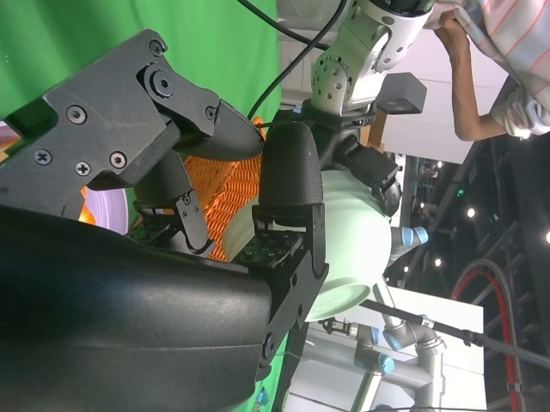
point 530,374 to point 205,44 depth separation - 10.4 feet
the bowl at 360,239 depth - 1.1 feet
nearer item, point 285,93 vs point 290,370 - Point 290,370
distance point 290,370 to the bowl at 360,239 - 3.7 feet
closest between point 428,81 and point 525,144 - Point 428,81
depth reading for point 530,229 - 13.4 feet
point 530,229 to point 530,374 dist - 5.4 feet
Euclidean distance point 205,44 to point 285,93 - 7.0 feet
